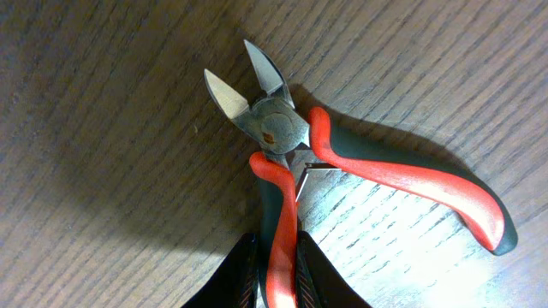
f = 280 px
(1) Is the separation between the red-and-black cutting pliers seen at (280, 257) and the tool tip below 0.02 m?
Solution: yes
